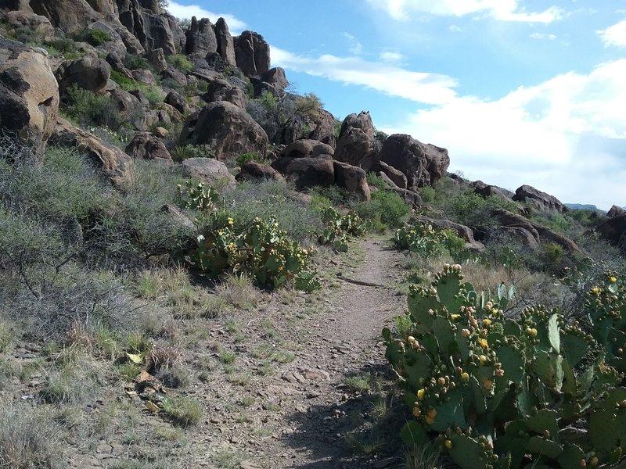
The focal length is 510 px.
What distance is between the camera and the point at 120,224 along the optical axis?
7430 mm

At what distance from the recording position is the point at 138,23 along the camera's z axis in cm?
4878

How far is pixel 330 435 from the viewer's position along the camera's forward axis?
162 inches

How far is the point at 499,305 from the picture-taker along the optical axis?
5133mm

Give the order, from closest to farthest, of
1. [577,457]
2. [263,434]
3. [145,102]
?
[577,457]
[263,434]
[145,102]

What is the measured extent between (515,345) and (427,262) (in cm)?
820

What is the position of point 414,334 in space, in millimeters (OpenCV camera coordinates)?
(882, 868, 4418)

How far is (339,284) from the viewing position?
929cm

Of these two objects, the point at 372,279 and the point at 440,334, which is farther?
the point at 372,279

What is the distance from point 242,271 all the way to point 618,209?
88.5 ft

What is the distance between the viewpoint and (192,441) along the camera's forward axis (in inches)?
148

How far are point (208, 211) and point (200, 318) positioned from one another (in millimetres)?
3997

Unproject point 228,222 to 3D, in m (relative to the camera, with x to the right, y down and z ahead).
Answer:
(-1.40, -0.20, 8.39)

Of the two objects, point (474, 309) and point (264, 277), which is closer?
point (474, 309)

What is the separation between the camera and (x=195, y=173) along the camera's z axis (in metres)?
14.9

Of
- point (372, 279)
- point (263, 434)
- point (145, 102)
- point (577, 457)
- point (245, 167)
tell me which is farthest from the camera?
point (145, 102)

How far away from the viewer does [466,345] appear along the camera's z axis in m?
3.36

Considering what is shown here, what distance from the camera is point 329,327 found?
6820 mm

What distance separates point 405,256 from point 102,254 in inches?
308

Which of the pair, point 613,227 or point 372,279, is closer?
point 372,279

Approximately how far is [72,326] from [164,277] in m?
2.39

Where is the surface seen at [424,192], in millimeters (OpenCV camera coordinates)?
(6170, -2316, 28094)

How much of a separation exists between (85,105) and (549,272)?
22.7m
